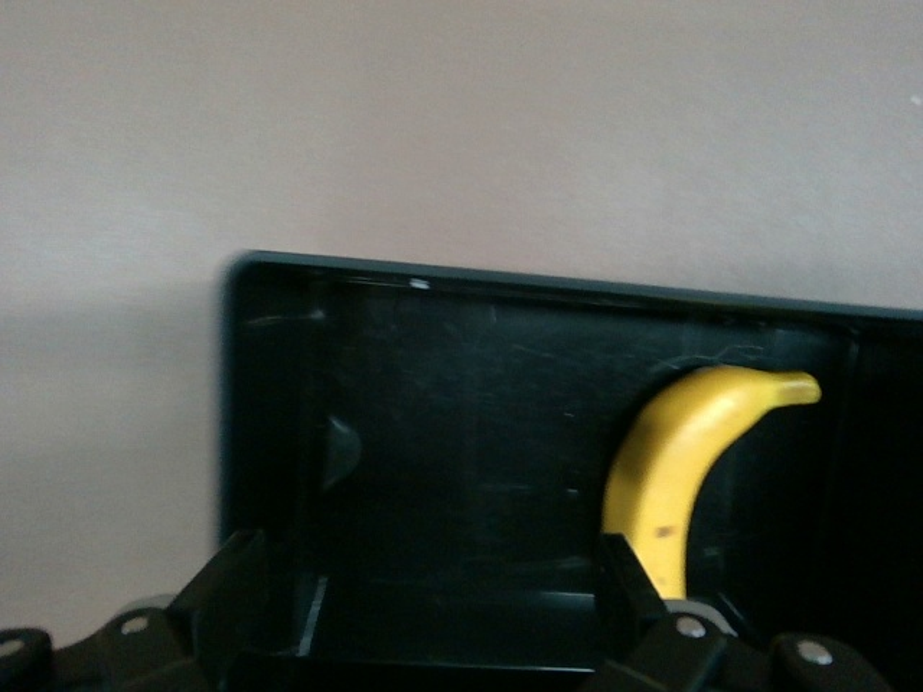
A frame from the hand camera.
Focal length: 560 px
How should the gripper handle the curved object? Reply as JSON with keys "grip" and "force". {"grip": "close the fingers across its narrow width, near the middle", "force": "gentle"}
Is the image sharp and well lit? Not very; it's somewhat soft and grainy, and the dark areas hide detail.
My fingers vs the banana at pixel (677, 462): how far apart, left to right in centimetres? Right by 11.3 cm.
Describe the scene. A yellow banana lies in a black tray on a plain, pale surface. Two dark gripper fingers reach in from the bottom edge, and the one on the right overlaps the lower end of the banana.
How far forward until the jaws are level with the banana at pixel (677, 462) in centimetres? 10.8 cm.
